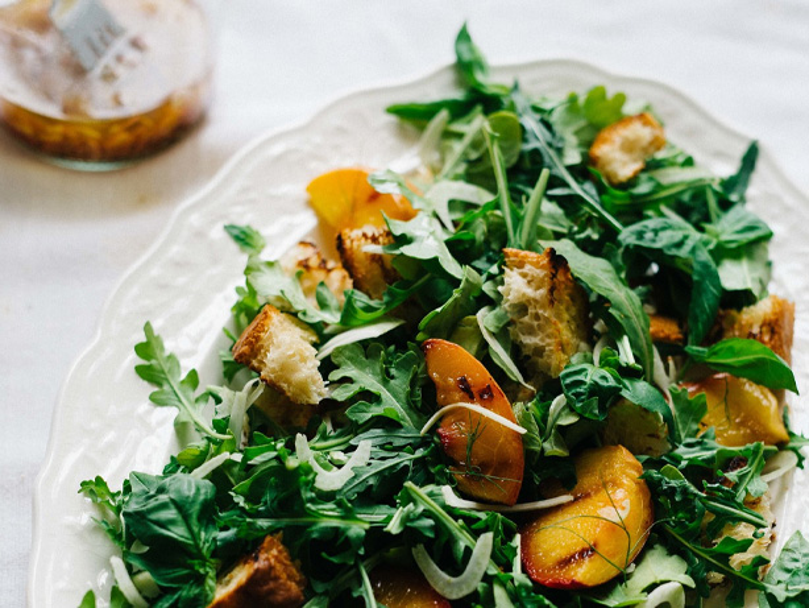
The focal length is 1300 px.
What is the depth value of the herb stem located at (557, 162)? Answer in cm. From the viewpoint of this photo, the herb stem located at (557, 162) is 53.0 centimetres away.
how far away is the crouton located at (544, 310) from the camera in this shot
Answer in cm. The range from the camera to the crouton located at (544, 310) is 45.9 centimetres.
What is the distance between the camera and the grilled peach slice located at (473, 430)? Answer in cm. Relative to the camera, the grilled peach slice located at (473, 430) sits at a depth of 43.8 centimetres.
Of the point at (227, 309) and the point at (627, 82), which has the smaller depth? Weighing the point at (227, 309) against the point at (627, 82) for camera distance, the nearer is the point at (227, 309).
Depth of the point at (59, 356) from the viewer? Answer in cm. The camera sees the point at (59, 356) at a depth of 54.4 centimetres.
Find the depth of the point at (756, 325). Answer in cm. The z-distance from the camera to the point at (756, 325) is 49.5 centimetres.
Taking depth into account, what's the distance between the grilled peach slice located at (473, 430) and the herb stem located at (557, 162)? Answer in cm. The vector from the grilled peach slice located at (473, 430) to the herb stem located at (557, 162) has a length of 14.2 centimetres.
